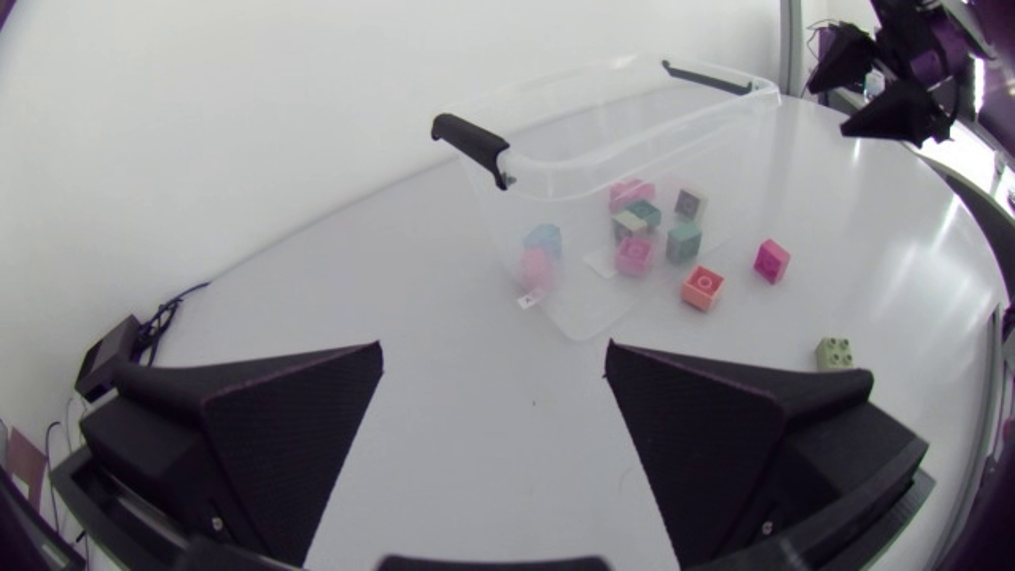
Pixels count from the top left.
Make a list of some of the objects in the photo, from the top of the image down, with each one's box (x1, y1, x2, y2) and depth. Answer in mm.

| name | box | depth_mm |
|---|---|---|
| clear plastic bin | [431, 56, 780, 339] | 165 |
| pink toy block | [609, 179, 657, 214] | 208 |
| teal toy block | [625, 200, 661, 230] | 237 |
| teal toy block | [612, 209, 649, 243] | 226 |
| teal toy block | [666, 222, 703, 265] | 288 |
| pink toy block | [615, 236, 652, 278] | 256 |
| pink toy block | [753, 240, 790, 284] | 274 |
| pink toy block | [522, 247, 553, 292] | 276 |
| pink toy block | [680, 265, 725, 311] | 280 |

